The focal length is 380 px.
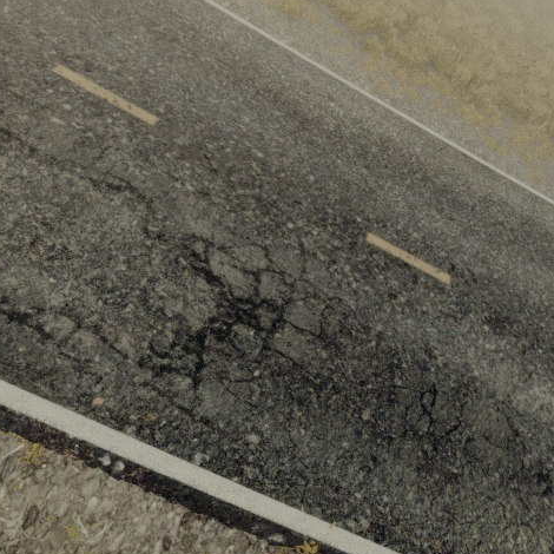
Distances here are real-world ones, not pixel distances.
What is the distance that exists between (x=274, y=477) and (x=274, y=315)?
1.67 m

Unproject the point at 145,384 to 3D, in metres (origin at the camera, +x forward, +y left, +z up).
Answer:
(3.88, 1.32, -1.06)

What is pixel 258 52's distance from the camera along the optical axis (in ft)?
22.0

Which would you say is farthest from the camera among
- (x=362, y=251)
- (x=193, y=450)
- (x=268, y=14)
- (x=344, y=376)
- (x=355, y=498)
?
(x=268, y=14)

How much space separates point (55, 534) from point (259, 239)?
3.49 metres

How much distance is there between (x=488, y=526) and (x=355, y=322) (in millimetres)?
2664

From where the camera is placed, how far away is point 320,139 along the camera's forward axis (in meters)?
6.21

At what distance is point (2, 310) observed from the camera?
366cm

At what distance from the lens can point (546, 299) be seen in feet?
21.6

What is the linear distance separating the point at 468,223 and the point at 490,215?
0.77 metres

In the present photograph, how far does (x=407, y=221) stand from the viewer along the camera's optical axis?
20.2 ft

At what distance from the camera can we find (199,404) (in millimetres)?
3998

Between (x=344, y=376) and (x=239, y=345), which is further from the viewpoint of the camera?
(x=344, y=376)

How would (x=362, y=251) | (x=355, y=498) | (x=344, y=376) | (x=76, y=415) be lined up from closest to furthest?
(x=76, y=415)
(x=355, y=498)
(x=344, y=376)
(x=362, y=251)

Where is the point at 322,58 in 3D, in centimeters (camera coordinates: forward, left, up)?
(770, -97, 472)

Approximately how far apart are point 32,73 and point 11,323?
3351 millimetres

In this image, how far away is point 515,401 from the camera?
5.44 m

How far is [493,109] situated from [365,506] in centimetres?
946

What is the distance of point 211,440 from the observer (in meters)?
3.93

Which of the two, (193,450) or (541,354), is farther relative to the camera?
(541,354)

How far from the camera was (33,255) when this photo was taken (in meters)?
3.92

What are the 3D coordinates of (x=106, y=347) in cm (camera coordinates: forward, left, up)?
(387, 172, -69)

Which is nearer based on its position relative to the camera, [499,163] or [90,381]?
[90,381]
